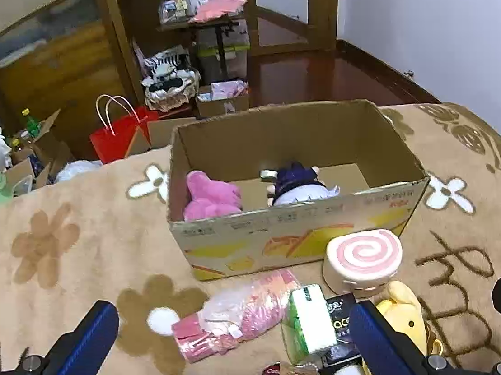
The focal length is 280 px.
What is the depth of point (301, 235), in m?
0.25
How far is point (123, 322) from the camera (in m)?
0.28
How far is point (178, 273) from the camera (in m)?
0.31
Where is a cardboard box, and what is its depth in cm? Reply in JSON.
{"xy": [359, 153], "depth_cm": 35.3}
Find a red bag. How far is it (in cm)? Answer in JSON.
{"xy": [111, 141], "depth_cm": 78.5}
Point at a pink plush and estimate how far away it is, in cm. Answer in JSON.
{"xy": [214, 198], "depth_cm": 29.2}
